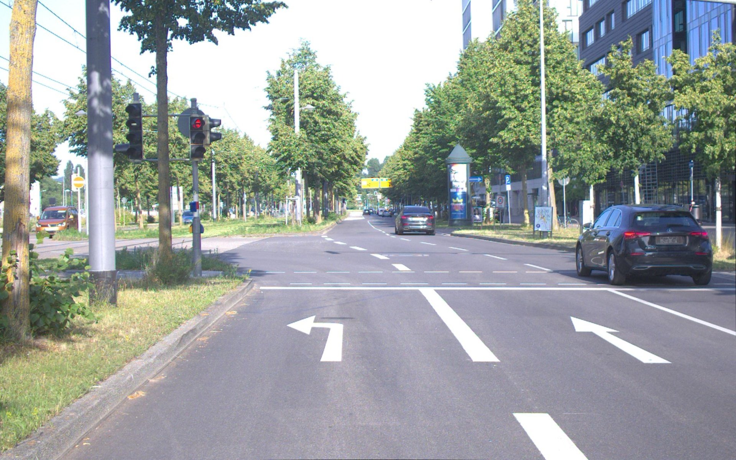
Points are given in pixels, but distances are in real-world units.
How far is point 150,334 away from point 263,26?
1153 cm

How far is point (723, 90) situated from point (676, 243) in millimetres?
10824

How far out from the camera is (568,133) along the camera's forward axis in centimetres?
4836

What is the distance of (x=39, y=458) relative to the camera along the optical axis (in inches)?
279

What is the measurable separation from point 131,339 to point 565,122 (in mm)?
44554

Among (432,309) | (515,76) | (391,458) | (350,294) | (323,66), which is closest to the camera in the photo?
(391,458)

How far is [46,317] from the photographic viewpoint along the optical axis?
1218 cm

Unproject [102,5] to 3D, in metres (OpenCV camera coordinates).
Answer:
(-3.20, -2.67, 16.00)

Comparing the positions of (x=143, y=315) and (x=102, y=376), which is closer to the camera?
(x=102, y=376)

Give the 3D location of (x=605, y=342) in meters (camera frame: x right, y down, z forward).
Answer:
(2.57, 1.24, 14.06)

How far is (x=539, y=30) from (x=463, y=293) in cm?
3663

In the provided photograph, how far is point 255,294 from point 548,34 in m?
38.2

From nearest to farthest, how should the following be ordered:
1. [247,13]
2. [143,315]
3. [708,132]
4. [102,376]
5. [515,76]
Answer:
1. [102,376]
2. [143,315]
3. [247,13]
4. [708,132]
5. [515,76]

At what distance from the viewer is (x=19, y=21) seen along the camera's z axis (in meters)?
12.2

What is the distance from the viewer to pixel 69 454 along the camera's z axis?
301 inches

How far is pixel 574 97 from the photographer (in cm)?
5613

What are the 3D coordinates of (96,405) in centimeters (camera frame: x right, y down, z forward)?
(-179, 119, 871)

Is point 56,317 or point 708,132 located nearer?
point 56,317

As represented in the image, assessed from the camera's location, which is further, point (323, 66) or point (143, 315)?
point (323, 66)

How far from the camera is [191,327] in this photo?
13978mm

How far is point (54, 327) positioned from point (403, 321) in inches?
208

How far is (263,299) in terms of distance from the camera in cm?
1979

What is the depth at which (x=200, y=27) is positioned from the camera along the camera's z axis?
76.8ft
